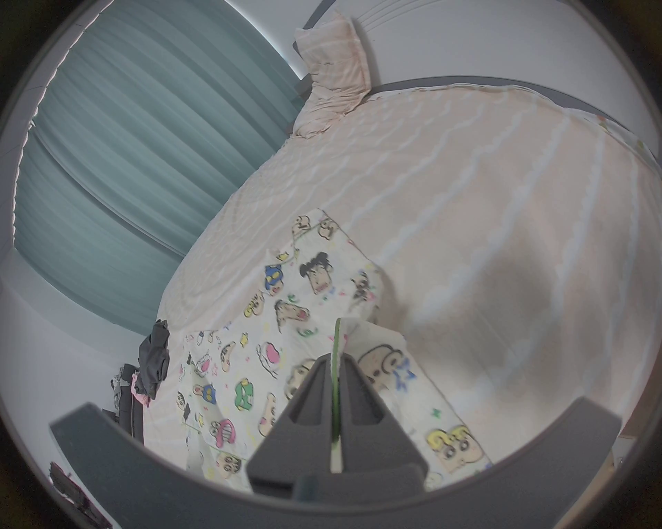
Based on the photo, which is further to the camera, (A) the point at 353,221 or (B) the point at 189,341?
(B) the point at 189,341

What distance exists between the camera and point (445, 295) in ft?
0.420

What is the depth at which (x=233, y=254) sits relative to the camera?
44.4cm

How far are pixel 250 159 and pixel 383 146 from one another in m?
1.242

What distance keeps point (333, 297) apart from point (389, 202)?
143 millimetres

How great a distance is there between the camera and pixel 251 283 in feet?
1.000

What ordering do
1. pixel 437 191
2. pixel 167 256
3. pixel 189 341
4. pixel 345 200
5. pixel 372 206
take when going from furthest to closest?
pixel 167 256 > pixel 189 341 > pixel 345 200 > pixel 372 206 > pixel 437 191

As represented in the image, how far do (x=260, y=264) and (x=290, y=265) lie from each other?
0.319 feet

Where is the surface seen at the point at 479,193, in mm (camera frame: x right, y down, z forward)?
(164, -79, 153)

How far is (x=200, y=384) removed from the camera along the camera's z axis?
255 mm

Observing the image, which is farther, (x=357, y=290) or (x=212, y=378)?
(x=212, y=378)

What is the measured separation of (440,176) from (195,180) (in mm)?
1529

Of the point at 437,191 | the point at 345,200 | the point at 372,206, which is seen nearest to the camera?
the point at 437,191

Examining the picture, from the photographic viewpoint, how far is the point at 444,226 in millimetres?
162

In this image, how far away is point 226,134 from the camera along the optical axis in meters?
0.972

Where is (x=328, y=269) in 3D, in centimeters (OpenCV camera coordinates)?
(-0.2, 0.5, 20.8)

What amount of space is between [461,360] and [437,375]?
2.1 cm

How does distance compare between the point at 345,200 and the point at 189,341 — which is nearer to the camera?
the point at 345,200

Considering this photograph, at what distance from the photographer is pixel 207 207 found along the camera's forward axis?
1218 millimetres

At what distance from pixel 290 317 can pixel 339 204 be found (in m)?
0.185

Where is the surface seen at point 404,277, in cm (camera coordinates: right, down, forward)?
(6.9, 1.2, 15.8)

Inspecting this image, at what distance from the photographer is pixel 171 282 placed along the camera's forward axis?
1037 mm

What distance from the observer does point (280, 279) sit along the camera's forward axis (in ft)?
0.820
